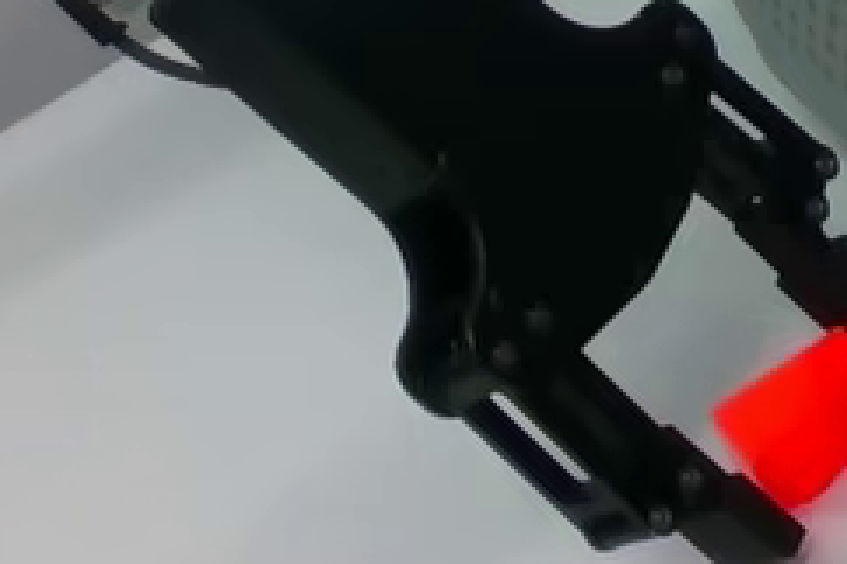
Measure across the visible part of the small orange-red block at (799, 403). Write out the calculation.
Real size: about 2.3 cm
Endpoints: (774, 368), (845, 467)
Apparent size = sqrt((845 - 774)^2 + (467 - 368)^2) = 122 px
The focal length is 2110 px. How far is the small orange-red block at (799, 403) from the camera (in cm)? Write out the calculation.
Depth = focal length * real size / apparent size = 2110 * 2.3 / 122 = 39.8 cm
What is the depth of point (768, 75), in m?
0.535
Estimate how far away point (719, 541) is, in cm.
38.1
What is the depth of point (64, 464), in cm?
53.1
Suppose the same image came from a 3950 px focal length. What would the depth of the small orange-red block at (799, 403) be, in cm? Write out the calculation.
Depth = focal length * real size / apparent size = 3950 * 2.3 / 122 = 74.5 cm
